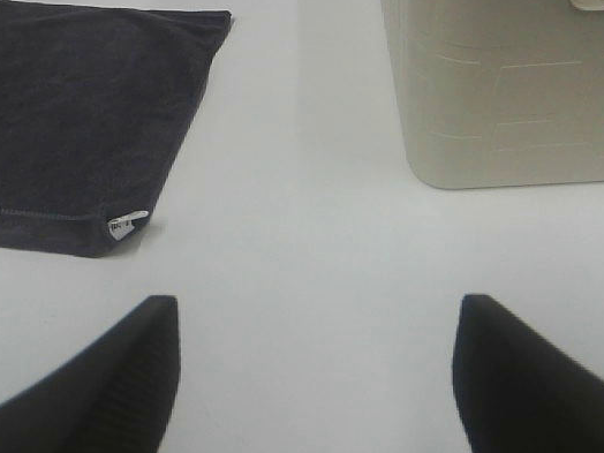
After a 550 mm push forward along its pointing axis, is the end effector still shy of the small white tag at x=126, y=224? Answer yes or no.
no
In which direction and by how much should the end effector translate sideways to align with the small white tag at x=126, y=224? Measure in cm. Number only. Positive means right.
-14
